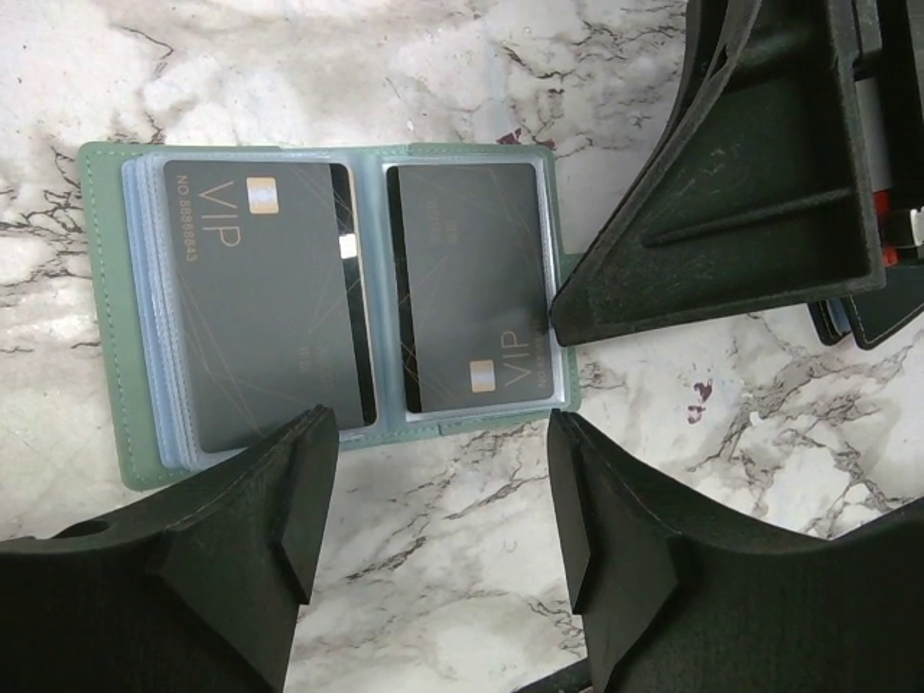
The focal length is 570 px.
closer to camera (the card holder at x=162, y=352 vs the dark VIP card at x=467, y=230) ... The card holder
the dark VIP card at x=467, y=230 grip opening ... 53 millimeters
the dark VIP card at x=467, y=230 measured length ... 85 millimeters
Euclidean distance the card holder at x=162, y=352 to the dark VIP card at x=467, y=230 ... 103 millimeters
